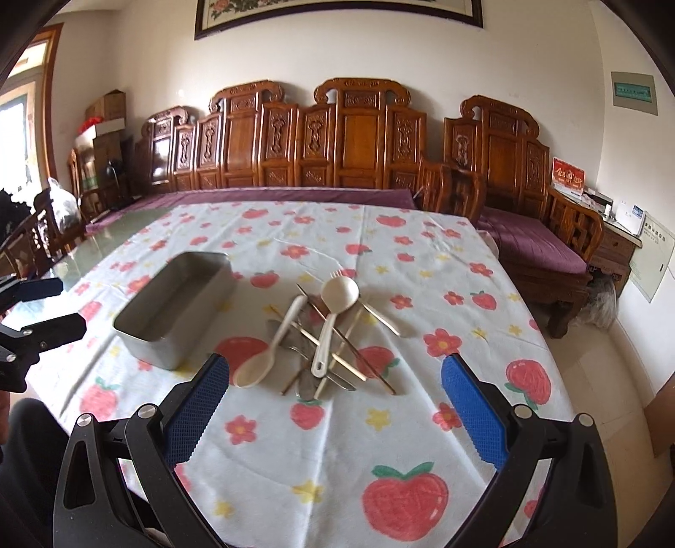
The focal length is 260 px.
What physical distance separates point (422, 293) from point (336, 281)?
14.2cm

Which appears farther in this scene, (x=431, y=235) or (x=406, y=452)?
(x=431, y=235)

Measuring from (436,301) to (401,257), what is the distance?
5.51 inches

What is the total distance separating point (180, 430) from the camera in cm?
6.7

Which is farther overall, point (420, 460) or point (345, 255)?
point (345, 255)

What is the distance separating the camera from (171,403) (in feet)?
0.236

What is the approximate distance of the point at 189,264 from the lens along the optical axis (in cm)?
41.8

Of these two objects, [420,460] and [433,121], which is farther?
[433,121]

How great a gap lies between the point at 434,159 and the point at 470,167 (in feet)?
0.684

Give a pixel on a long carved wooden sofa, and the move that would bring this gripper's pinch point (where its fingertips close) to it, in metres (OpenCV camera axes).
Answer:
(320, 139), offset (-0.086, -0.817, 1.115)

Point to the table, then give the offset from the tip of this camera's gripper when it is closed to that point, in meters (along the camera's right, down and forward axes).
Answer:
(337, 442), offset (0.000, 0.115, 0.087)

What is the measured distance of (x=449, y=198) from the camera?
761 millimetres

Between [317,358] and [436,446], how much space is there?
16.2cm

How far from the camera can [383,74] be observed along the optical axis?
1.055 metres

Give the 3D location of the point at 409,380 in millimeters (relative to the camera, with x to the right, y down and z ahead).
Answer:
(84, 110, 275)

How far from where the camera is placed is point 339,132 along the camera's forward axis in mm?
1212

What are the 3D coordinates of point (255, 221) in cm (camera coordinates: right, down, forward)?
(-21.2, -16.4, 64.5)

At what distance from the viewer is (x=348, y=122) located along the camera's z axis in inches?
46.75

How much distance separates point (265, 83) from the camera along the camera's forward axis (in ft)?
3.692

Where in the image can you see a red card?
(568, 175)
